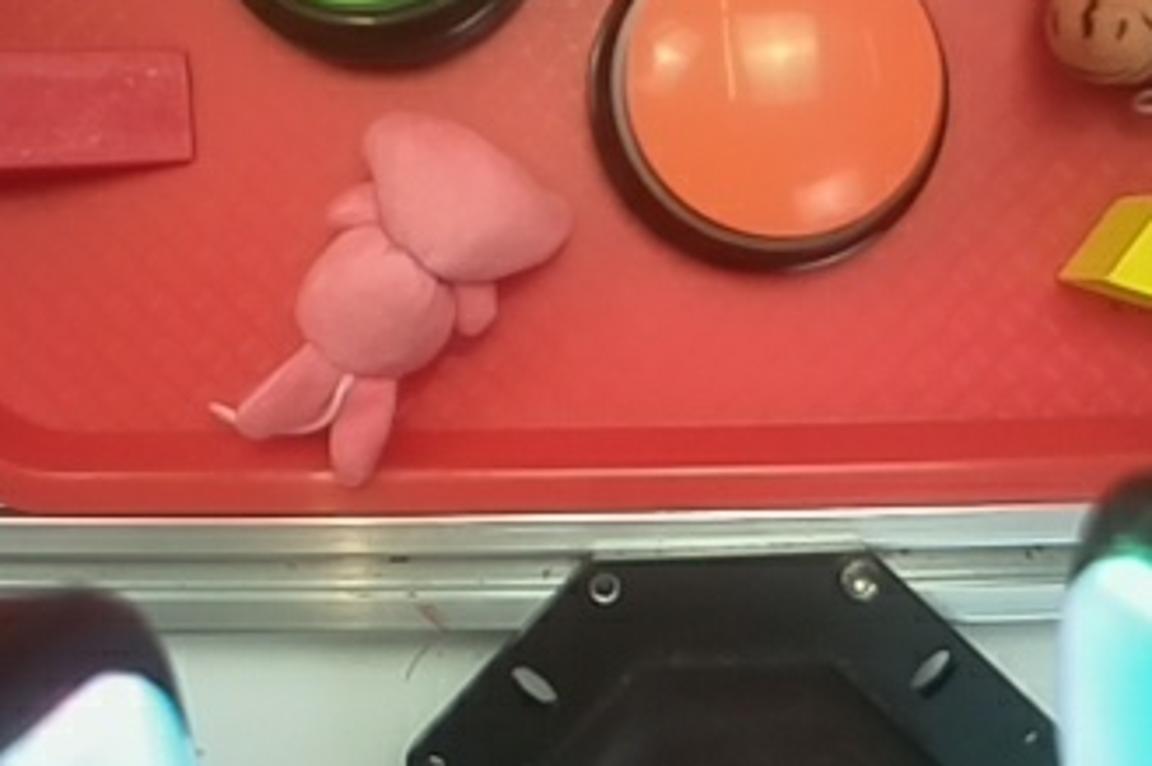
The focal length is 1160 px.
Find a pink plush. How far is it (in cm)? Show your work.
Location: (446, 222)
Endpoints: (329, 433), (488, 145)
Size in the image = √((488 − 329)² + (433 − 145)²) = 329 px
True size ≈ 7.6 cm
Depth = focal length × true size ÷ size in the image = 1160 × 7.6 ÷ 329 = 26.8 cm
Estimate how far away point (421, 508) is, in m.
0.277
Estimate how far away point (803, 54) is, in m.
0.264
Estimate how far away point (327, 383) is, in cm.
26.3
